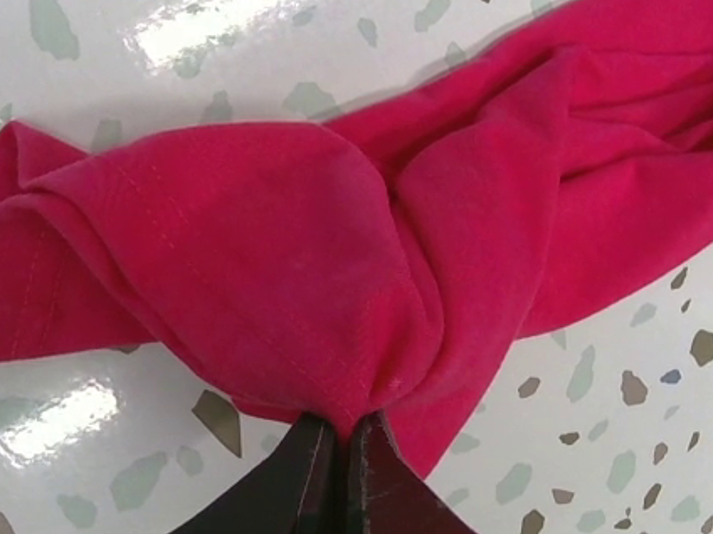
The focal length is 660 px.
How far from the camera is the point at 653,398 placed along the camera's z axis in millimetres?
278

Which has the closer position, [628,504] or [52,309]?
[52,309]

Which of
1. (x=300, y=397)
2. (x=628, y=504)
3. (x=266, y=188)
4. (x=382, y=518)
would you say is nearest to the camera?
(x=382, y=518)

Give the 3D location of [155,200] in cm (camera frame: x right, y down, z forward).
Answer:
(-4.6, -1.5, 15.2)

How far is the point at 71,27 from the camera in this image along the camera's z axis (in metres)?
0.169

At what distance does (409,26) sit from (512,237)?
7.2cm

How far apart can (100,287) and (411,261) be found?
83 mm

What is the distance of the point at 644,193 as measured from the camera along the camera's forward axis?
22.3 centimetres

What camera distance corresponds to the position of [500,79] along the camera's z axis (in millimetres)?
208

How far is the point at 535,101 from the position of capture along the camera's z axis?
201 mm

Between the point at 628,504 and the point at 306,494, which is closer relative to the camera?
the point at 306,494

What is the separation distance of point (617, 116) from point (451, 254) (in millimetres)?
98

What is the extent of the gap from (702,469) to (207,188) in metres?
0.274

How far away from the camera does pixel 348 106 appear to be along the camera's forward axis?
0.654 feet

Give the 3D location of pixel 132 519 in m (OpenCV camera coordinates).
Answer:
(-0.071, 0.081, 0.206)

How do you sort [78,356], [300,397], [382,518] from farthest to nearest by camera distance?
[78,356] → [300,397] → [382,518]

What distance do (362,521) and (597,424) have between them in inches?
8.62

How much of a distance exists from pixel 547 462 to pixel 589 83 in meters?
0.150

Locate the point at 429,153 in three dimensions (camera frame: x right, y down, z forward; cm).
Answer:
(2.1, -3.3, 19.2)

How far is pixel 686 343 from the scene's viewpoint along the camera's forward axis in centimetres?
27.7

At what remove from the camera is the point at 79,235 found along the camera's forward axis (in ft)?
0.496

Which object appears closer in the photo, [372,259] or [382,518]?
[382,518]

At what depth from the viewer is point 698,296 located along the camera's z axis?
0.273m
